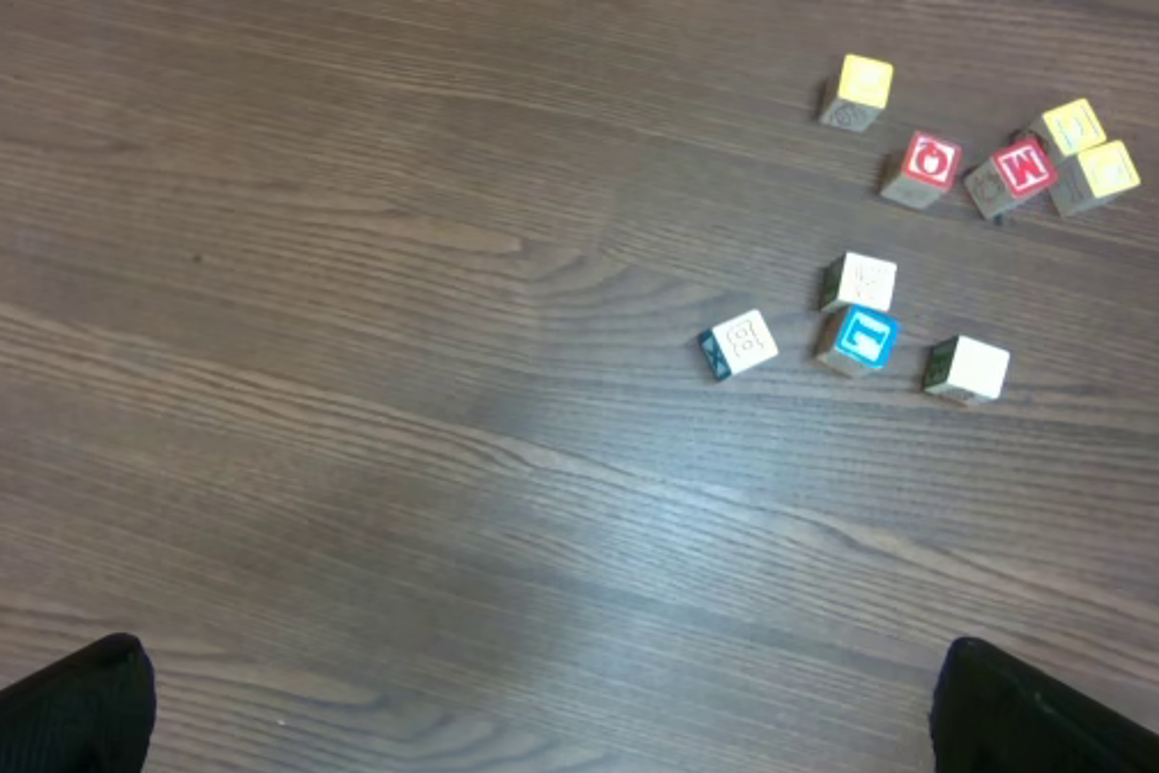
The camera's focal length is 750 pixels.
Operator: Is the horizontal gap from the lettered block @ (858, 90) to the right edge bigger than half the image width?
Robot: no
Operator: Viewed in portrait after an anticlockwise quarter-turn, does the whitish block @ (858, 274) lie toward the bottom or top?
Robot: top
